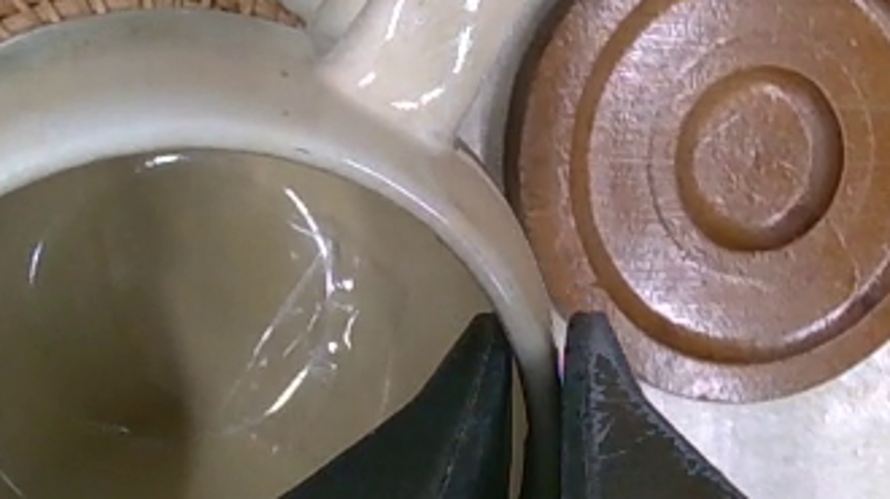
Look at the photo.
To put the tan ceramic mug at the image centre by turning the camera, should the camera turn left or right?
Left.

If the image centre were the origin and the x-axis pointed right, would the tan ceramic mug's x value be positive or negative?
Negative.

